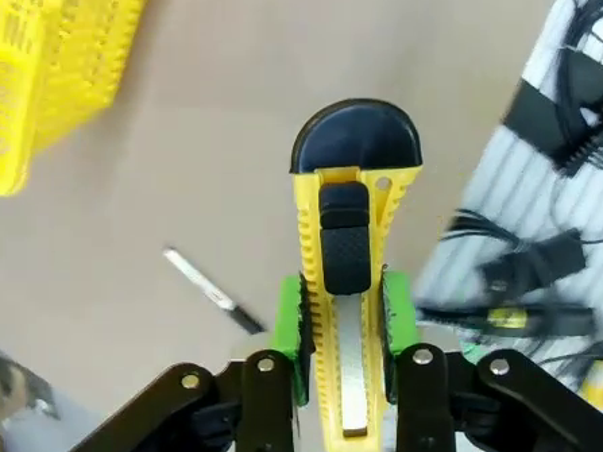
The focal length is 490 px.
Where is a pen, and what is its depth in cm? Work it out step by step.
Position in the image: (216, 296)
Opposite edges: (164, 249), (258, 332)
Apparent span = √((258 - 164)² + (332 - 249)²) = 125 px
Physical span ≈ 13.5 cm
Distance = focal length · physical span / apparent span = 490 · 13.5 / 125 = 52.9 cm
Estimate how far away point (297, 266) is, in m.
0.483
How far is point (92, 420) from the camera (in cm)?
178.5
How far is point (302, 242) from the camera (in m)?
0.134
